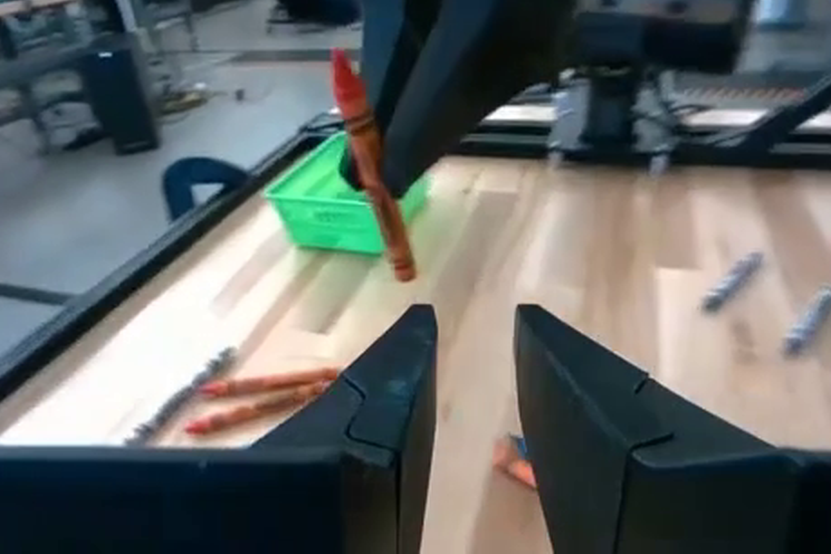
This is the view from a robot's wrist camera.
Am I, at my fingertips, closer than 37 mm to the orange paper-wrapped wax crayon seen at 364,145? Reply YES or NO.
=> NO
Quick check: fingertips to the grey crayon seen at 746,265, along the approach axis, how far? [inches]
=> About 12.5 in.
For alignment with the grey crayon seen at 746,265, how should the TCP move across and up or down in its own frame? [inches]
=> Shift 9.2 in right and 4.7 in down.
